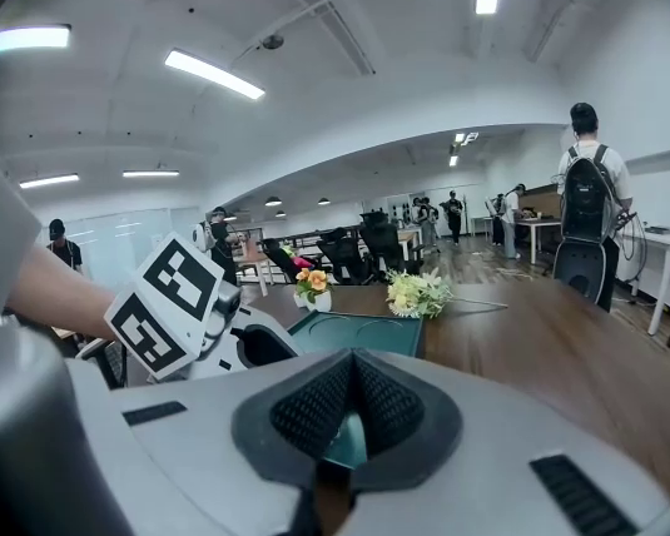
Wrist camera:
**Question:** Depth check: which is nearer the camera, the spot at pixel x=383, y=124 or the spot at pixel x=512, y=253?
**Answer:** spot at pixel x=383, y=124

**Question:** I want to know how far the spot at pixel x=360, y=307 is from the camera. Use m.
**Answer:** 0.6

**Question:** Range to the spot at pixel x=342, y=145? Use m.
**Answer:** 2.6

